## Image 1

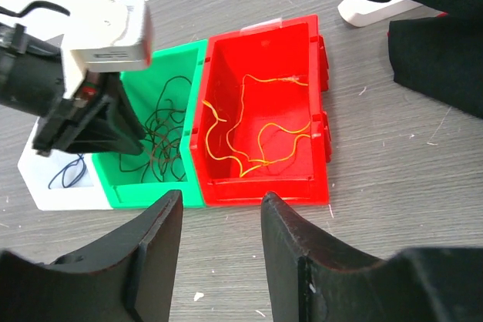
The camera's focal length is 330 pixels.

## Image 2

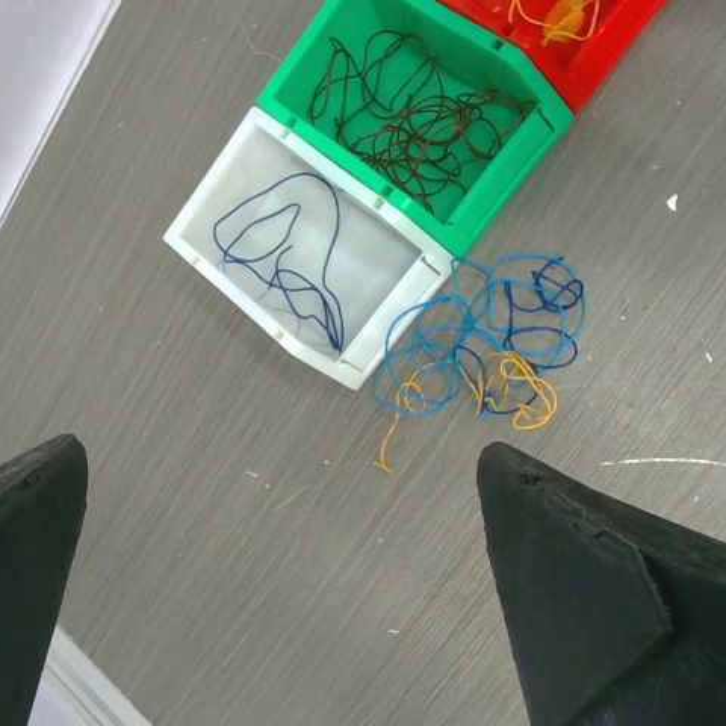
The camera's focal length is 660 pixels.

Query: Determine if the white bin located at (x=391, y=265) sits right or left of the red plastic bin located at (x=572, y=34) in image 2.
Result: left
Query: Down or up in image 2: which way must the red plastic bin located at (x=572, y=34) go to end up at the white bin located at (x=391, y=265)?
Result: down
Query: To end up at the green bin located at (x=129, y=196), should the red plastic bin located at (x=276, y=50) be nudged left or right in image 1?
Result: left
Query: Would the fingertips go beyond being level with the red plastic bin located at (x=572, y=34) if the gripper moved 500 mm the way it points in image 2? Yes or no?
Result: yes
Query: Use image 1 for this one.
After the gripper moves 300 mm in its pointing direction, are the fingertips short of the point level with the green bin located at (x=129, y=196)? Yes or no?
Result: no
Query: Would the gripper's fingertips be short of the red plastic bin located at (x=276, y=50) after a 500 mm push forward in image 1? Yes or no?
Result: no
